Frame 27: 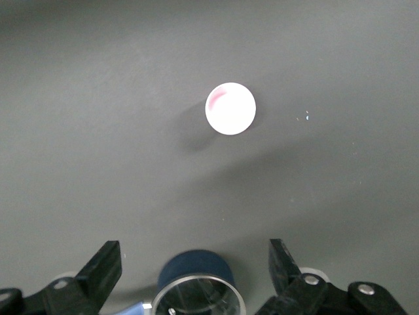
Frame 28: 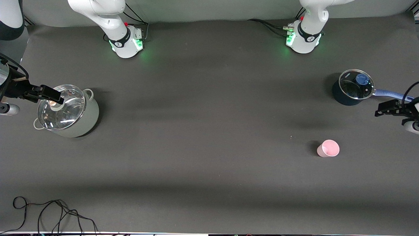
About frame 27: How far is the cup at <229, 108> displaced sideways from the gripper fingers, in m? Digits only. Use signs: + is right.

0.039

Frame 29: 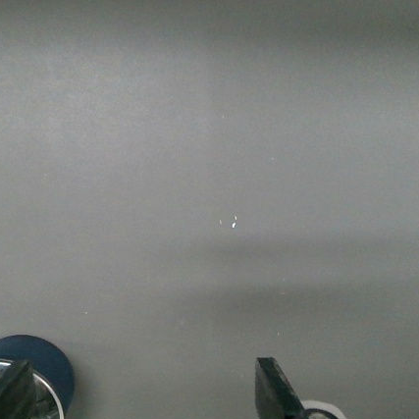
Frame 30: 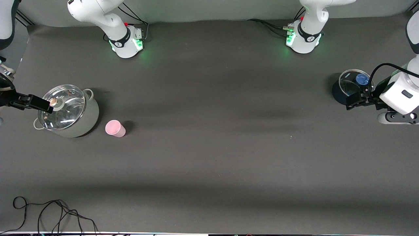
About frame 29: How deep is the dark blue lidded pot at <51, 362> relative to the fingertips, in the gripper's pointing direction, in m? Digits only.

0.372

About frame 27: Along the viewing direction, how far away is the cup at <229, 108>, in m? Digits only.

0.408

